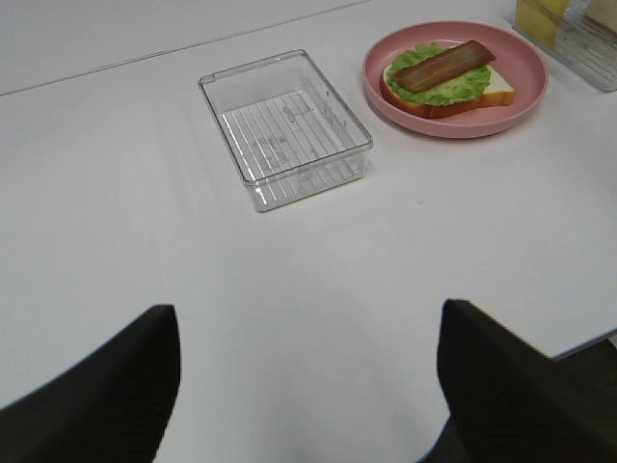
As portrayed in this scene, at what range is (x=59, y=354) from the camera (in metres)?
0.39

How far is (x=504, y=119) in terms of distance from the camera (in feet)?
1.65

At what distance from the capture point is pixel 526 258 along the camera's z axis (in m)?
0.42

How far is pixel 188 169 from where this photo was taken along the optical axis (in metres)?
0.52

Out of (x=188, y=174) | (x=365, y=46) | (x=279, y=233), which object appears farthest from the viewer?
(x=365, y=46)

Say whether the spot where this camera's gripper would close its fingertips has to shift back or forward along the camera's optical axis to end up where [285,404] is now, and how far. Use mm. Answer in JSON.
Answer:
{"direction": "forward", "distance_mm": 230}

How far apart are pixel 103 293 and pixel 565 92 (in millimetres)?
547

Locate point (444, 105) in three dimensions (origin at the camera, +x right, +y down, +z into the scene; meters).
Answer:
(0.151, -0.114, 0.521)

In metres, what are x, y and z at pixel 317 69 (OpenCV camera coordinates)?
(0.012, -0.159, 0.538)

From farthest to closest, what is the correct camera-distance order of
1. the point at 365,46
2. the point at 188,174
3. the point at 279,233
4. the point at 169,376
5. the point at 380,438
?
the point at 365,46, the point at 188,174, the point at 279,233, the point at 380,438, the point at 169,376

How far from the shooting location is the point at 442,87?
54.1 centimetres

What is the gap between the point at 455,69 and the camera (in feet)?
1.81

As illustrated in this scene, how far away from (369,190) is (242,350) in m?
0.20

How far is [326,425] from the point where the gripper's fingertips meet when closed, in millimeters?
250

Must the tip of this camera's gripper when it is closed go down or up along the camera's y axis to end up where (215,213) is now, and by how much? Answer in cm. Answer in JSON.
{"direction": "up", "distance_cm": 2.8}

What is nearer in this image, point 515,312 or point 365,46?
point 515,312

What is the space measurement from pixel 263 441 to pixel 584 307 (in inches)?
10.73

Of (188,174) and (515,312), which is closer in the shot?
(515,312)

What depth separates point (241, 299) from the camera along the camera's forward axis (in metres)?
0.41

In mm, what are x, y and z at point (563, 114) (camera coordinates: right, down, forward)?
(289, -108, 540)

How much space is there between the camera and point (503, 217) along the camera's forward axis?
0.45 m

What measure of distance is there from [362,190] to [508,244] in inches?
5.73

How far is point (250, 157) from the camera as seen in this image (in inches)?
20.75

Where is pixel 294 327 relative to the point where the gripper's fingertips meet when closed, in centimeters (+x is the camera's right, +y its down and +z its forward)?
(-1.0, 6.4, 27.0)

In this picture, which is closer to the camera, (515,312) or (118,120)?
(515,312)

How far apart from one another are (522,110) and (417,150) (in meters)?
0.13

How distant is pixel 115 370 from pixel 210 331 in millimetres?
318
